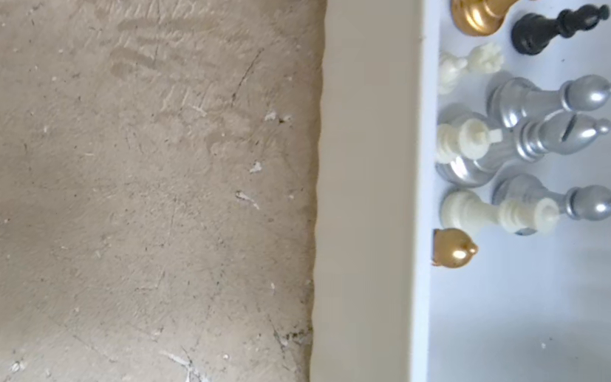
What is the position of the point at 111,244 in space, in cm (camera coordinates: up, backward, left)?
(-1.7, -16.3, 6.7)

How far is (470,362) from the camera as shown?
0.249 metres

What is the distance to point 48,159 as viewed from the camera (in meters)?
0.152

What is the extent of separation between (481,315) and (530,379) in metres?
0.041

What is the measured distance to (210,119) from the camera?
18.7cm

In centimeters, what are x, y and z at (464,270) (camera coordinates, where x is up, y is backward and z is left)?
(-3.3, -24.9, -6.5)

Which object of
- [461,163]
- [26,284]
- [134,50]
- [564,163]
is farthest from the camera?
[564,163]

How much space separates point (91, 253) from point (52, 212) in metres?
0.019

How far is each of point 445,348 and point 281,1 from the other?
15.4 cm

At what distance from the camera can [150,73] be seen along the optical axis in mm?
174

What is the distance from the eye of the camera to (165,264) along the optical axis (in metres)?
0.174

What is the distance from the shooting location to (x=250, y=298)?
0.193 metres

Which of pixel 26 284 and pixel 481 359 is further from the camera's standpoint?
pixel 481 359

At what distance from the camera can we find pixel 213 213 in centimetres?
18.6

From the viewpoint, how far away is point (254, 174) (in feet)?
0.643

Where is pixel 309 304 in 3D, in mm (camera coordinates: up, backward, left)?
(-42, -207, 0)

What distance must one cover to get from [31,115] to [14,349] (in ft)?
0.242

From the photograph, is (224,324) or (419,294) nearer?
(419,294)

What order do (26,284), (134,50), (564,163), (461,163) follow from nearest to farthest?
(26,284) → (134,50) → (461,163) → (564,163)

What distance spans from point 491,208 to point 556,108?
0.147 feet

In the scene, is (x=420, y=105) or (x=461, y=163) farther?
(x=461, y=163)

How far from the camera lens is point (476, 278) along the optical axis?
0.830 feet

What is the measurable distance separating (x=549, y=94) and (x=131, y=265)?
18.7 centimetres
